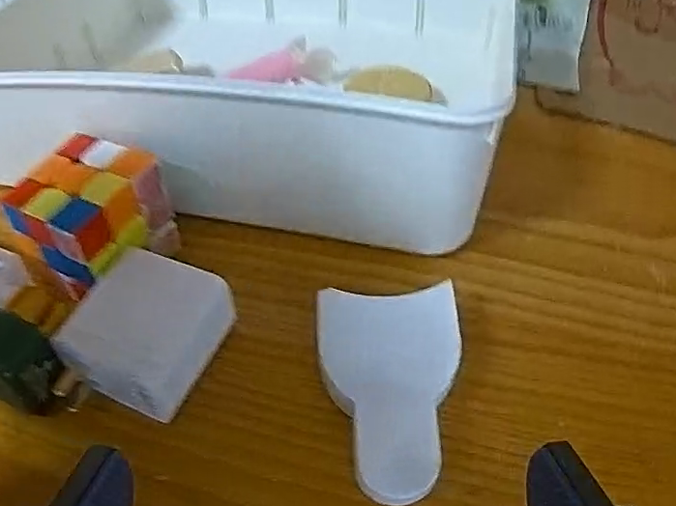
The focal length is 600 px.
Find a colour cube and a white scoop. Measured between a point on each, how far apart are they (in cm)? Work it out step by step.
Colour cube: at (87, 211), depth ~ 22.5 cm
White scoop: at (391, 381), depth ~ 21.1 cm
Offset across the image ~ 13.6 cm
Depth offset = 22.5 - 21.1 = 1.4 cm
Straight-line distance = sqrt(offset across the image**2 + depth offset**2) = sqrt(13.6**2 + 1.4**2) = 13.7 cm
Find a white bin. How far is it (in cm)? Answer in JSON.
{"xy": [247, 159], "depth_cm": 25.1}
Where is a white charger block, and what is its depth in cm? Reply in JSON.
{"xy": [150, 348], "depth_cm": 21.2}
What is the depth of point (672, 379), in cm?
22.8
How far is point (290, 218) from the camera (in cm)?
27.5
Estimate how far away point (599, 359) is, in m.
0.237
